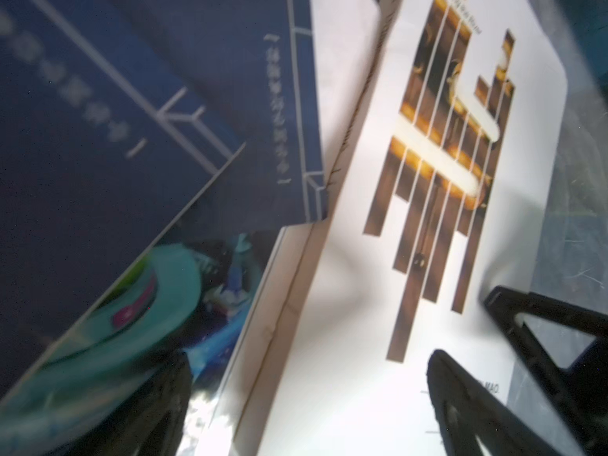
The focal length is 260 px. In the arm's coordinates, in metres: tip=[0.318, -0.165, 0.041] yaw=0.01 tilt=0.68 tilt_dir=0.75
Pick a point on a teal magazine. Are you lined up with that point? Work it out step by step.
Teal magazine: at (114, 335)
Going straight down, the gripper lands at: (299, 359)
Offset right in the picture ~ -0.058 m
Offset up in the picture ~ 0.016 m
Picture right, in the arm's axes = (cos(yaw), sin(yaw)) = (cos(0.01), sin(0.01)) = (1.000, 0.010)
Picture up, in the arm's axes = (-sin(yaw), cos(yaw)) = (-0.010, 1.000)
Move = offset right * picture right + offset up * picture up = -0.058 * (1.000, 0.010) + 0.016 * (-0.010, 1.000) = (-0.058, 0.015) m
New position = tip + move = (0.318, -0.165) + (-0.058, 0.015) = (0.260, -0.150) m
Distance to move = sqrt((-0.058)**2 + 0.015**2) = 0.060 m
Lined up (within 0.02 m)? 0.060 >= 0.02, so no
